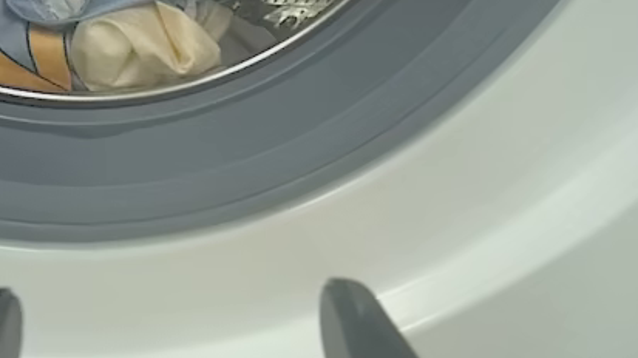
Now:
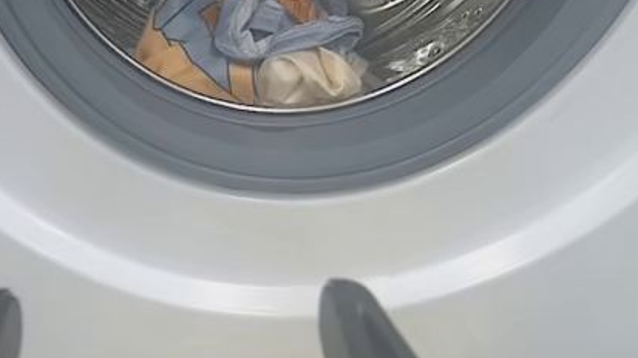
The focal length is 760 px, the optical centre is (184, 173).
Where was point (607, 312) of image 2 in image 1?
[562, 344]
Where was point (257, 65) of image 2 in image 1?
[68, 32]
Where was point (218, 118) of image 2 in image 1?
[10, 121]
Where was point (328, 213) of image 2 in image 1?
[179, 257]
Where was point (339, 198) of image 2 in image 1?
[192, 236]
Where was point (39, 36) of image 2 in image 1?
out of view
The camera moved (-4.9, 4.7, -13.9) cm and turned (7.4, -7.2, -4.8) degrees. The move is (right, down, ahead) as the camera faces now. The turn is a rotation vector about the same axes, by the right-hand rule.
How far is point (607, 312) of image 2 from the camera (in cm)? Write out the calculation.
In image 1: (562, 344)
Lens distortion: small
Corrected for the turn = (562, 344) rotated by (-7.4, 7.2, 4.8) degrees = (688, 508)
Shift in y = 508 - 312 = 196 px
Pixels from centre = 508 - 173 = 335 px
Depth = (focal length * move down - pixels from centre * move ahead) / shift = (760 * 4.7 - 335 * (-13.9)) / 196 = (3572 - (-4656.5)) / 196 = 8228.5 / 196 = 42.0 cm
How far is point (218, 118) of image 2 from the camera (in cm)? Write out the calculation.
In image 1: (10, 121)
Lens distortion: small
Corrected for the turn = (10, 121) rotated by (-7.4, 7.2, 4.8) degrees = (109, 209)
Shift in x = 109 - 218 = -109 px
Pixels from centre = 109 - 184 = -75 px
Depth = (focal length * move right - pixels from centre * move ahead) / shift = (760 * (-4.9) - (-75) * (-13.9)) / (-109) = (-3724 - 1042.5) / (-109) = -4766.5 / (-109) = 43.7 cm
